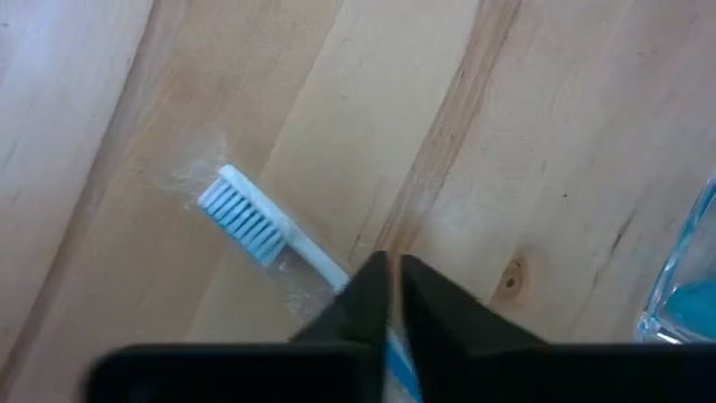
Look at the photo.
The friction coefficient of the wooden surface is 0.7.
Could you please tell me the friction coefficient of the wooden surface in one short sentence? The friction coefficient of the wooden surface is 0.7.
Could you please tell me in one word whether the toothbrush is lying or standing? Lying
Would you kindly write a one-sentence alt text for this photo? A blue and white toothbrush in clear plastic lies on a wooden surface beneath a dark gripper.
I'm checking: the toothbrush @ [263, 227] further than 9.2 inches from the camera? Nope
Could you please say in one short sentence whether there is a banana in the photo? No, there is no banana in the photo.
